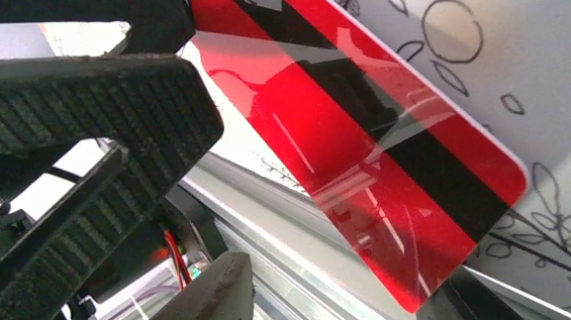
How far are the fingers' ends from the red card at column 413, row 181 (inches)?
1.5 inches
